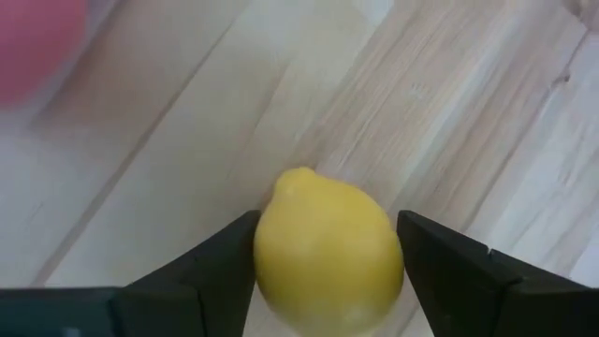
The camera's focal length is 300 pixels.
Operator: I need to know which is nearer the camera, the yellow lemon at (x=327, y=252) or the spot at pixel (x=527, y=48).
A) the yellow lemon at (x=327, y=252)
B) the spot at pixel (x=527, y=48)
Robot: A) the yellow lemon at (x=327, y=252)
